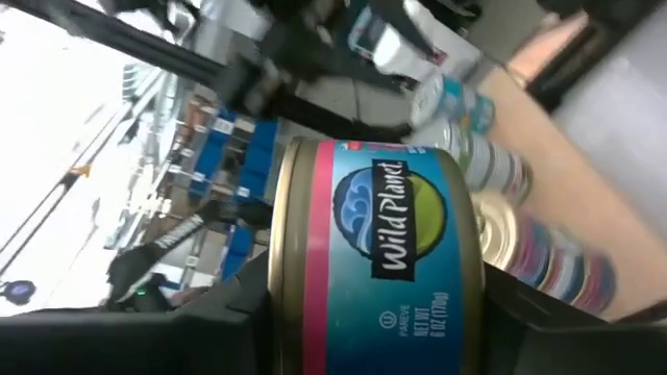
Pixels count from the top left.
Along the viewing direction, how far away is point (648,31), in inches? 18.6
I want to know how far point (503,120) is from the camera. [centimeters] 46.8
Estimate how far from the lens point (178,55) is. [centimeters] 52.0
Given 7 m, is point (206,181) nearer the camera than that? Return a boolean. true
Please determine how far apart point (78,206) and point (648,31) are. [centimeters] 426.4
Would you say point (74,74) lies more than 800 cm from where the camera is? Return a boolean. false
